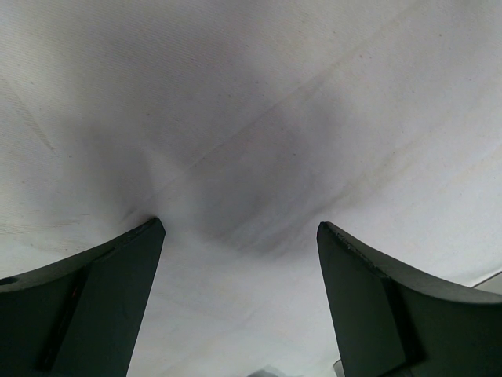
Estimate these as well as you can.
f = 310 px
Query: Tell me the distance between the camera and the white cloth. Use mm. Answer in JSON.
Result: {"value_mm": 131}
